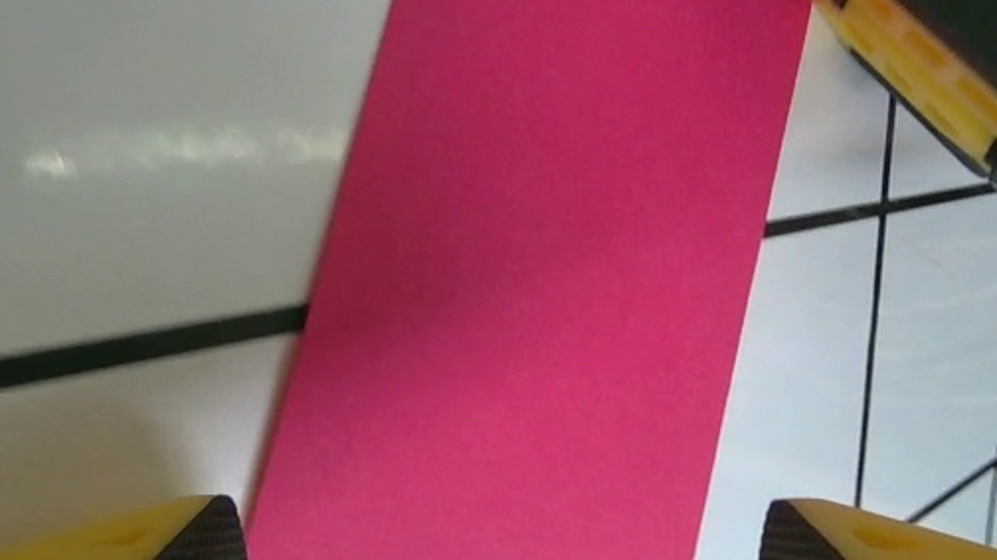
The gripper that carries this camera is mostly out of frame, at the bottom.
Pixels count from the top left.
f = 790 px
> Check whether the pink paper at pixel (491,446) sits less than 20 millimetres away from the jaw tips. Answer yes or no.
no
